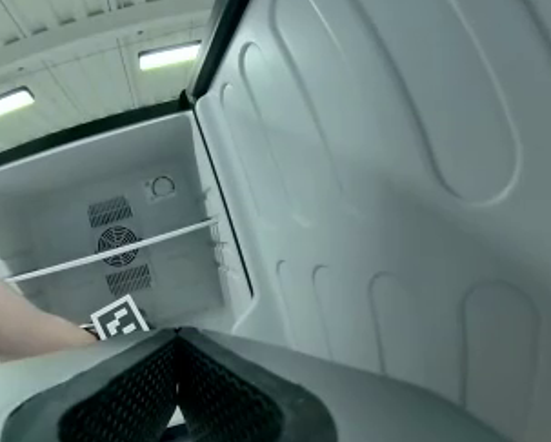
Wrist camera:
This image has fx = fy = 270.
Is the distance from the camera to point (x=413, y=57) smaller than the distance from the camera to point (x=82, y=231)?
Yes
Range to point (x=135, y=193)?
49.8 cm or so.
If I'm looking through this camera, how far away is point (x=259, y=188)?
I'd say 26.4 cm.
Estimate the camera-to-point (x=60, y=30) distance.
It's about 141.0 cm away.
